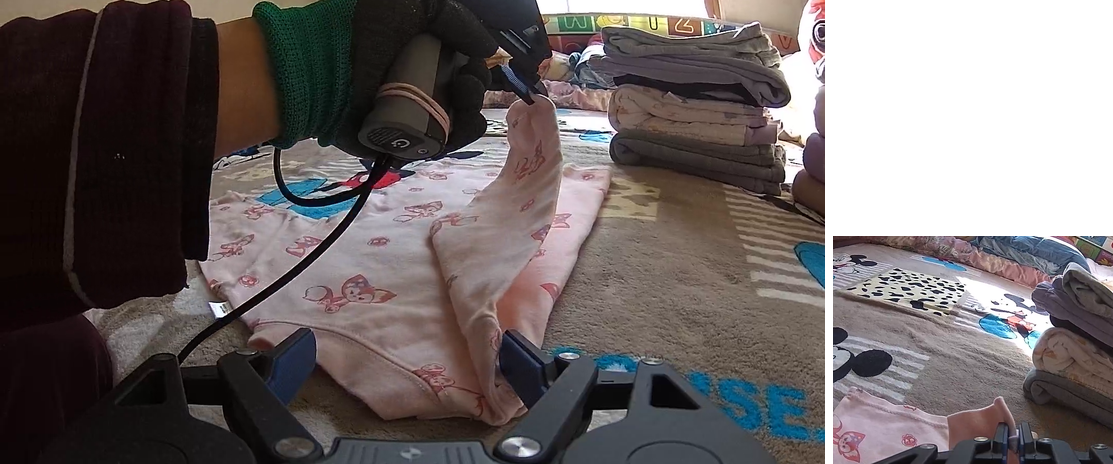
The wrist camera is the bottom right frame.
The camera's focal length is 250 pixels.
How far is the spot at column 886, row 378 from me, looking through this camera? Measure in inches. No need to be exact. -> 12 inches
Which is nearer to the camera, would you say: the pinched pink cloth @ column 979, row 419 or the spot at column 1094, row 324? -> The pinched pink cloth @ column 979, row 419
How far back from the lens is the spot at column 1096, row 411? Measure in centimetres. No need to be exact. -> 31 centimetres
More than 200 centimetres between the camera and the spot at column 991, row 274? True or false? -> False
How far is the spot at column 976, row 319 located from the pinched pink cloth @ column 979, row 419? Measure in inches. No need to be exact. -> 16 inches
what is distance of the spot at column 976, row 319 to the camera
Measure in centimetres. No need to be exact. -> 55 centimetres
